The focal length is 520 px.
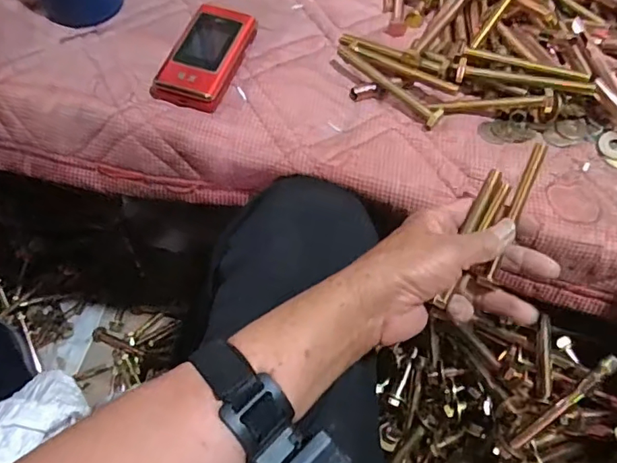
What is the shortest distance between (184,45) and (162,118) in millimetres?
71

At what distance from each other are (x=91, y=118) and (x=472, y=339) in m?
0.390

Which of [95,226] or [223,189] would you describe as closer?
[223,189]

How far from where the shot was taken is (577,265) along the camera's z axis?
1.307 feet

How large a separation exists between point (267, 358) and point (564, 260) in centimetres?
24.4

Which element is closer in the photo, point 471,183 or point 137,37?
point 471,183

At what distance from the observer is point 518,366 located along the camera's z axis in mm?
441

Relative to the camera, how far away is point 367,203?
421 mm

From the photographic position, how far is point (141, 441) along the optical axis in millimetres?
266

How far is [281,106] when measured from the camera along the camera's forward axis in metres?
0.439

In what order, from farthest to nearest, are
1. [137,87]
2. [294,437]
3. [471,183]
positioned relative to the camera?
1. [137,87]
2. [471,183]
3. [294,437]

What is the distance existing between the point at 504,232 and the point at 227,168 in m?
0.225

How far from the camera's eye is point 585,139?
43.3 centimetres

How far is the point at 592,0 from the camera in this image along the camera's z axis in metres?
0.480

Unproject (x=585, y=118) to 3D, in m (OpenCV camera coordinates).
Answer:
(0.230, -0.094, 0.440)

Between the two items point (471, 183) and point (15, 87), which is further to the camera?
point (15, 87)

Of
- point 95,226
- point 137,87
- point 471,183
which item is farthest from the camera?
point 95,226

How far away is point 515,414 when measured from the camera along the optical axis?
425mm

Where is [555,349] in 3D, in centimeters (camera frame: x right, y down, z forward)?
(21.3, 10.2, 45.2)

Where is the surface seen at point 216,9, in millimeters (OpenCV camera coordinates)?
(-84, -203, 478)

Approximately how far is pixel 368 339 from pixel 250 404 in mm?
90

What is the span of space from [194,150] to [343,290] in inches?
7.64

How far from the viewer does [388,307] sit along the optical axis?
329 mm
